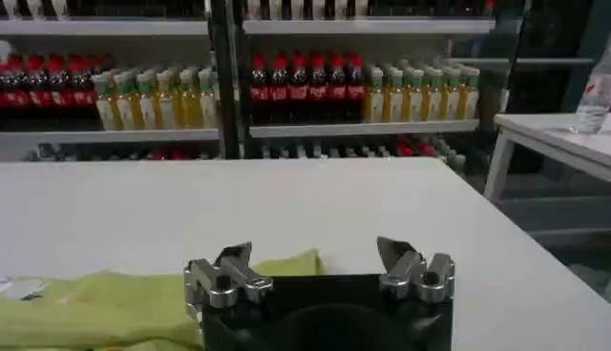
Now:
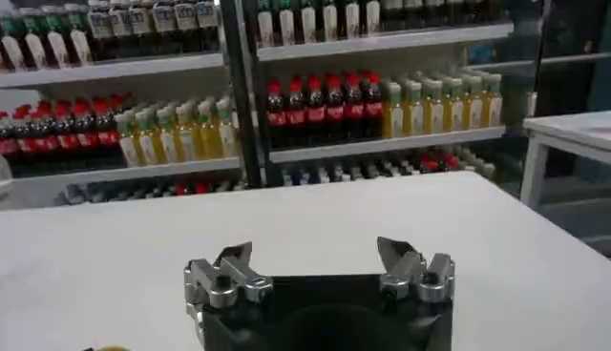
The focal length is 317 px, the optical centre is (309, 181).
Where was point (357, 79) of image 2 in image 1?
[342, 61]
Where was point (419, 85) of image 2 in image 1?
[401, 72]
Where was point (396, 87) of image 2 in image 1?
[379, 72]
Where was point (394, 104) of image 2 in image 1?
[376, 89]
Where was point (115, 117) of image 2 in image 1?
[93, 78]
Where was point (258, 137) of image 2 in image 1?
[238, 111]
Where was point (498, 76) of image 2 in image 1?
[477, 71]
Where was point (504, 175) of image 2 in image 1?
[474, 168]
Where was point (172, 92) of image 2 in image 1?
[153, 57]
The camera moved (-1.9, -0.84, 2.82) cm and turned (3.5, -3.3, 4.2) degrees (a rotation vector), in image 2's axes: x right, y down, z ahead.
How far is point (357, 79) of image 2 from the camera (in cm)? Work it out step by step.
Match in image 1: (342, 61)
Lens distortion: small
Corrected for the turn = (342, 61) rotated by (-3.5, 3.3, -4.2) degrees = (352, 79)
Parallax in x = 352 - 357 = -5 px, too small to triangulate
Depth ≈ 112.5 cm
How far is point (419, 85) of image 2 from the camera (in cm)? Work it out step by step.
Match in image 1: (401, 72)
Lens distortion: small
Corrected for the turn = (401, 72) rotated by (-3.5, 3.3, -4.2) degrees = (412, 84)
Parallax in x = 412 - 419 = -7 px, too small to triangulate
Depth ≈ 111.0 cm
